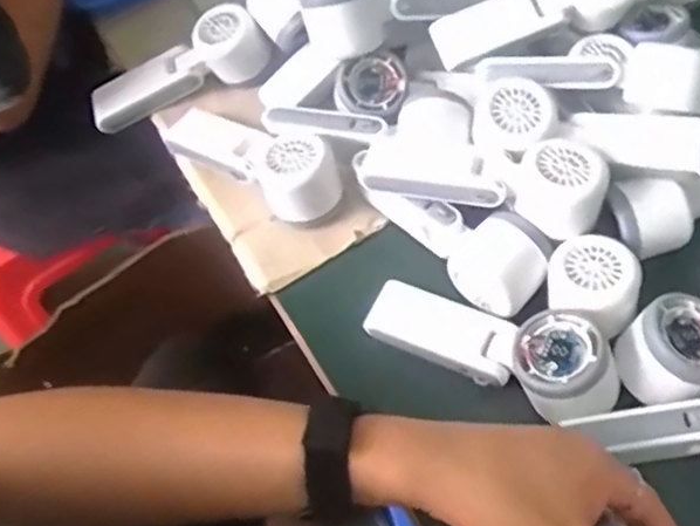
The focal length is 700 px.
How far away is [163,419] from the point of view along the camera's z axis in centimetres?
36.7

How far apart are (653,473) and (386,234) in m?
0.250

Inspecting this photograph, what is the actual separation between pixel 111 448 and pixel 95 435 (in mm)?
10

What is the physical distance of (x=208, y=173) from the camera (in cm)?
59.2

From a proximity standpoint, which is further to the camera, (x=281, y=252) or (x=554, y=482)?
(x=281, y=252)

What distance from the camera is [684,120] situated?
1.502 ft

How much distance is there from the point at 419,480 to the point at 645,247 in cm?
24.6

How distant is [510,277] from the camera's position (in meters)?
0.462

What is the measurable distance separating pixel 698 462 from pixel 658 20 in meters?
0.350

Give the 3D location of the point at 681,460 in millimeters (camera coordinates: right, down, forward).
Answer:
(203, 120, 422)

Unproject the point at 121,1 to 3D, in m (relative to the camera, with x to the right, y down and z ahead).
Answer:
(-0.235, -0.269, 0.719)

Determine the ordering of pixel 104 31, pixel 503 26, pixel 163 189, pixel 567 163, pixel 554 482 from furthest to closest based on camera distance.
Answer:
pixel 163 189, pixel 104 31, pixel 503 26, pixel 567 163, pixel 554 482

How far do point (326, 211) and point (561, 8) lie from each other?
0.244 metres

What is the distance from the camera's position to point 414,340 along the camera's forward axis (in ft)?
1.559

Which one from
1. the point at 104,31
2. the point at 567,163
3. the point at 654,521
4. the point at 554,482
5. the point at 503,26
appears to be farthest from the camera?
the point at 104,31

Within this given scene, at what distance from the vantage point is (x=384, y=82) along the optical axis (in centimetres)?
56.1

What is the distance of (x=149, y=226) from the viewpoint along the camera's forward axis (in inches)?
37.68

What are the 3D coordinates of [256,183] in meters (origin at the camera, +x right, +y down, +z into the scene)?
(-0.075, -0.065, 0.571)

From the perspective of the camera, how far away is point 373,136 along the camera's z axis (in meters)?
0.540

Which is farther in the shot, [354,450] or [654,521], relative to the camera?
[654,521]

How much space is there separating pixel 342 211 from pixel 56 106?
1.285ft

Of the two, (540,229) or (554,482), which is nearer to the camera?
(554,482)

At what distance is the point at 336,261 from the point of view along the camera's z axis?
54.3 centimetres
